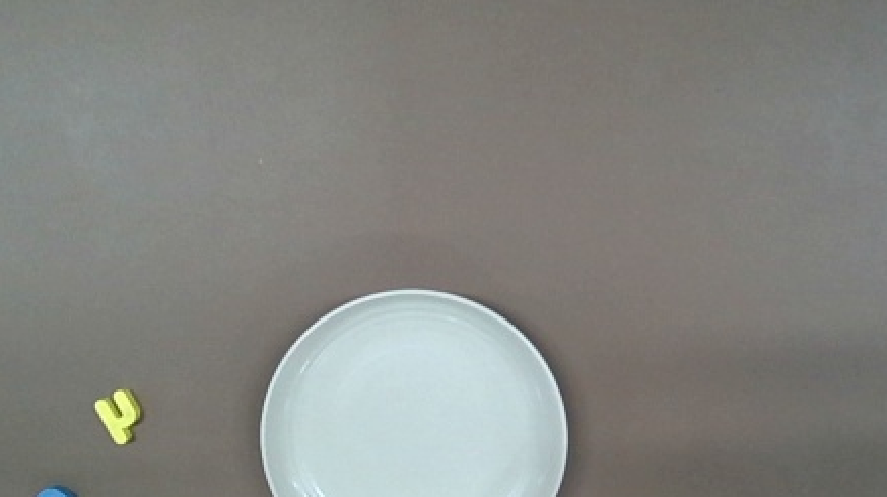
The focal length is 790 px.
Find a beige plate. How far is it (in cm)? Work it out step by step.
Position in the image: (417, 435)
Opposite edges: (260, 438), (569, 438)
Apparent span = 569 − 260 = 309 px
Real span ≈ 20.0 cm
Distance from the camera = focal length × real span / apparent span = 790 × 20.0 / 309 = 51.1 cm
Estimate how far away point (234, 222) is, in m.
0.513
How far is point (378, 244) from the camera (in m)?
0.515
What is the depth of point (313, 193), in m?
0.510
